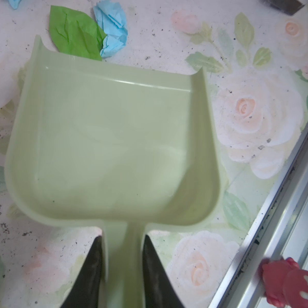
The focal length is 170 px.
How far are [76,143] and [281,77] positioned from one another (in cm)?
30.0

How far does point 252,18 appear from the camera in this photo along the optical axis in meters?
0.28

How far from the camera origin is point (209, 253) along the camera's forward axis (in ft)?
0.70

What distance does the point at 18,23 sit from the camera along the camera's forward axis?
18.6 cm

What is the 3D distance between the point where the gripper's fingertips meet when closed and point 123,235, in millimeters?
17

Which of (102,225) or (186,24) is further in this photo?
(186,24)

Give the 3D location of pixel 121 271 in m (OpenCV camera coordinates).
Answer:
(-0.015, 0.049, 0.078)

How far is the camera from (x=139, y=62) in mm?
223

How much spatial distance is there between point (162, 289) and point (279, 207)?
239 mm

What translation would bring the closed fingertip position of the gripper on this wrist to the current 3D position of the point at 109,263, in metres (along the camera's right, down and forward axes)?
(-0.002, -0.002, -0.017)

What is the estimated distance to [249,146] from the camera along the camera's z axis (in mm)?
248

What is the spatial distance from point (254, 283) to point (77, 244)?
20.4 cm

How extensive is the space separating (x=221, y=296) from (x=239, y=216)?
84 mm

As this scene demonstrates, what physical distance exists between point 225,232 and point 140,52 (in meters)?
0.23

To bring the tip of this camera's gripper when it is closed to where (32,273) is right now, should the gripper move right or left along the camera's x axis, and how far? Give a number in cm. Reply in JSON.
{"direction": "left", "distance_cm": 10.4}

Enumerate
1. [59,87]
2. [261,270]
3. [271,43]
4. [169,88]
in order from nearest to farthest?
[59,87]
[169,88]
[261,270]
[271,43]

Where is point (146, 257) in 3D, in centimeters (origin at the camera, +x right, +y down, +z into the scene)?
(-0.4, 4.3, 7.9)

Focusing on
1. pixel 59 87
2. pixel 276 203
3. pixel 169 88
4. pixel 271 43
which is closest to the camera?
pixel 59 87

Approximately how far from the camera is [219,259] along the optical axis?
0.22 m

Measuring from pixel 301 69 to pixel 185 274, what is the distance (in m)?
0.31

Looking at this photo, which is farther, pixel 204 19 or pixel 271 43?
pixel 271 43

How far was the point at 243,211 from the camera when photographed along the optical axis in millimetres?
233

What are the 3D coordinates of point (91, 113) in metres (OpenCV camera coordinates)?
(-0.043, -0.026, 0.112)

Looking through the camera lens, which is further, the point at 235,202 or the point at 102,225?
the point at 235,202

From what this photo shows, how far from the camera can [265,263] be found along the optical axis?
0.759ft

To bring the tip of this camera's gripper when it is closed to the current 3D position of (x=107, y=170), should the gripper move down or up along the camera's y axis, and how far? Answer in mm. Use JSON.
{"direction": "up", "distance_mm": 38}

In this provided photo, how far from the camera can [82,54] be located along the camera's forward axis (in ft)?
0.64
